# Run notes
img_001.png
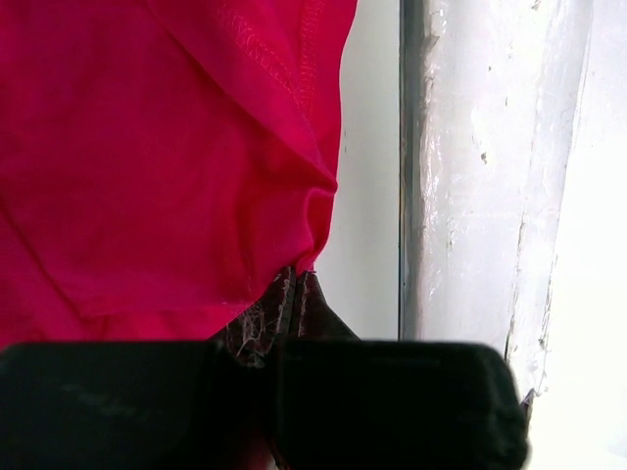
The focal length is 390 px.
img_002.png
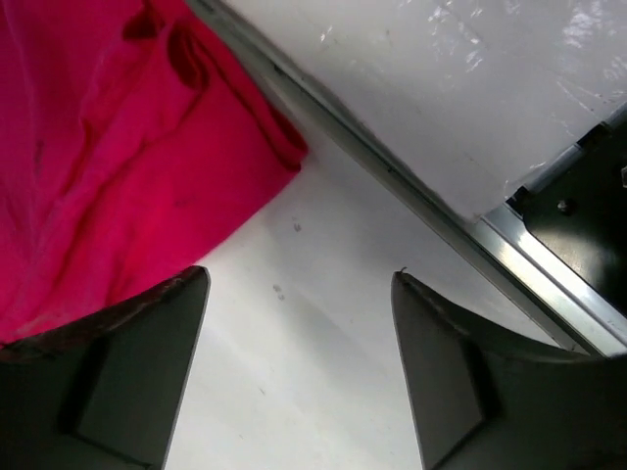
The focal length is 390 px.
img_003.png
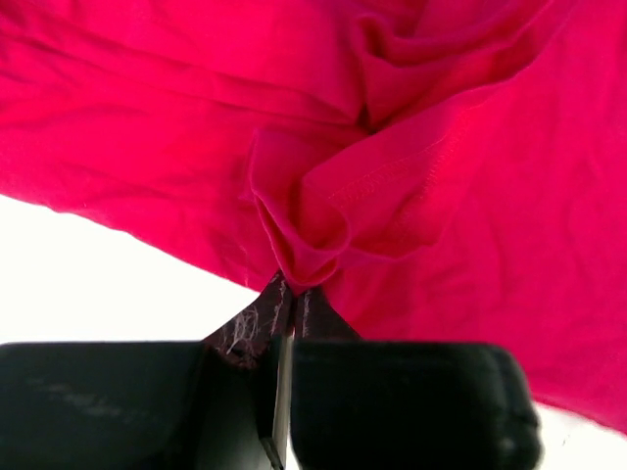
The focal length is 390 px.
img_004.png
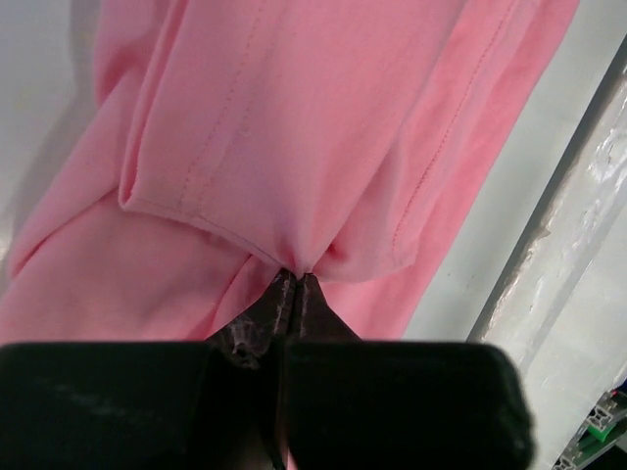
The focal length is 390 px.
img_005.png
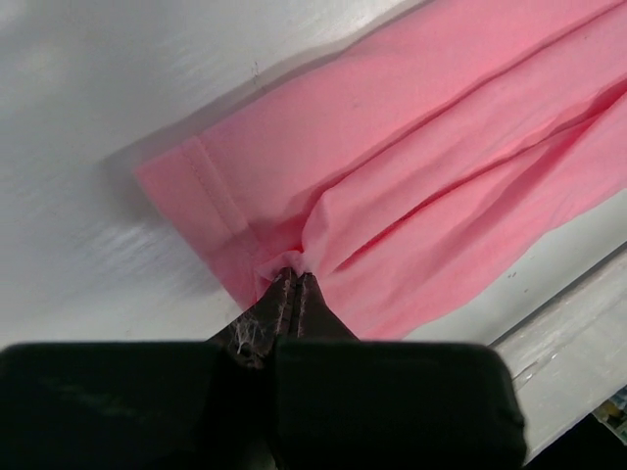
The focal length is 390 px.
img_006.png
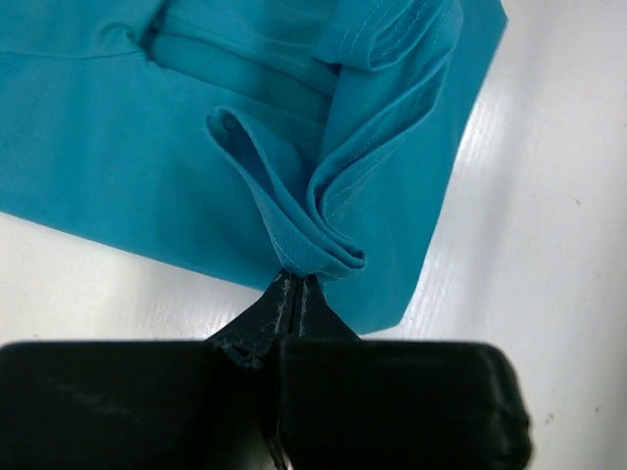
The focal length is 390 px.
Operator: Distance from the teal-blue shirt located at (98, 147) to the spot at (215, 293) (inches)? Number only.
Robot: 4.5
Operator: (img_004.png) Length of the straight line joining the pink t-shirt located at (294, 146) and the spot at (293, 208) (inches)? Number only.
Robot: 0.8
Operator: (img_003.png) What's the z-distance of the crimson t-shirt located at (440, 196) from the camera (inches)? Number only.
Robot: 6.3
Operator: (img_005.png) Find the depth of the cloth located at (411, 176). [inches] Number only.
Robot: 6.8
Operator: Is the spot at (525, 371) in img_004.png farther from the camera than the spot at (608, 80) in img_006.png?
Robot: Yes
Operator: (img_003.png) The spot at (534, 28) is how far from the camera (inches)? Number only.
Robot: 5.8
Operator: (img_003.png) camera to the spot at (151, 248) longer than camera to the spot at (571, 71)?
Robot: Yes
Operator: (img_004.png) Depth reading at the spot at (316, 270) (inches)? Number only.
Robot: 5.7
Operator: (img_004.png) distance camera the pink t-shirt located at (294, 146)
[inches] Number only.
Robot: 4.7
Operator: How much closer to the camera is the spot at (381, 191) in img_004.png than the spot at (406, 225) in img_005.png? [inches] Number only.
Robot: 1.4
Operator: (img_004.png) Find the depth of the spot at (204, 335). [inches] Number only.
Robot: 5.8
